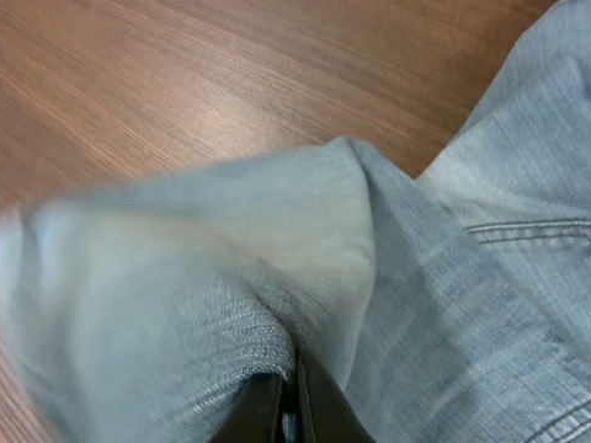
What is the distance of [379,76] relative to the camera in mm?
273

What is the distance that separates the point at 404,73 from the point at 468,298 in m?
0.154

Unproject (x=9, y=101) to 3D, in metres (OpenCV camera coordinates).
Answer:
(-0.251, -0.106, 0.349)

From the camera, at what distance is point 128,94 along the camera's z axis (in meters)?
0.320

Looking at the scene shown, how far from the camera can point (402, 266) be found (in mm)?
224

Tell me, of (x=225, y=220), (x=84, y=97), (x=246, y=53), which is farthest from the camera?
(x=84, y=97)

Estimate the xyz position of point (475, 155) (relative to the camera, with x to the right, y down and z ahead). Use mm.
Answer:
(99, -36, 217)

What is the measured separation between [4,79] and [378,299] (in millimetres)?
374

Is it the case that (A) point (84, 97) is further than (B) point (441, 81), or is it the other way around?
(A) point (84, 97)

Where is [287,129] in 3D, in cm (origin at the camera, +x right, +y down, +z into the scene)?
(-0.6, -6.5, 28.3)

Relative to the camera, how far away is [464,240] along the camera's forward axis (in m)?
0.220

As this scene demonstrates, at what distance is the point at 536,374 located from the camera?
7.89 inches

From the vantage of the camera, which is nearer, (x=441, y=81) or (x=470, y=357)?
(x=470, y=357)

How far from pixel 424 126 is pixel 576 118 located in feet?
0.285

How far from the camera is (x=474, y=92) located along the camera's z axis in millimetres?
256

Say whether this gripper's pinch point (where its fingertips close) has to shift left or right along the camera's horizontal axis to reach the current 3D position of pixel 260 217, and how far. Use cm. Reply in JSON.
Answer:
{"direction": "left", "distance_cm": 2.1}

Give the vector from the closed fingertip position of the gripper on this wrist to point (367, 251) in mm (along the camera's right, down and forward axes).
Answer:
(40, -18, 126)

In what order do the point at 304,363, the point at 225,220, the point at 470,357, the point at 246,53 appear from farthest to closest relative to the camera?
1. the point at 246,53
2. the point at 225,220
3. the point at 470,357
4. the point at 304,363

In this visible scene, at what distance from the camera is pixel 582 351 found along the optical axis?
206 millimetres

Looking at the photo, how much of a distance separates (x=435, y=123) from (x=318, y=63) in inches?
3.67

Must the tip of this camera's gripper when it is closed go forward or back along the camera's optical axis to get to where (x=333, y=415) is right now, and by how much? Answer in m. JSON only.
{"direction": "back", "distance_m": 0.033}

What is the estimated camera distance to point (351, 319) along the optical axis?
0.685ft

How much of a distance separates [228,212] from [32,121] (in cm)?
22.0

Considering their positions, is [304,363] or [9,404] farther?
[9,404]

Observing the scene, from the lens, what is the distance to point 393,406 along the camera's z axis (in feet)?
0.717

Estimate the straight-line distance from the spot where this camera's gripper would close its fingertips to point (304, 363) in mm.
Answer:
15

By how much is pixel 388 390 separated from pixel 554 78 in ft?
0.600
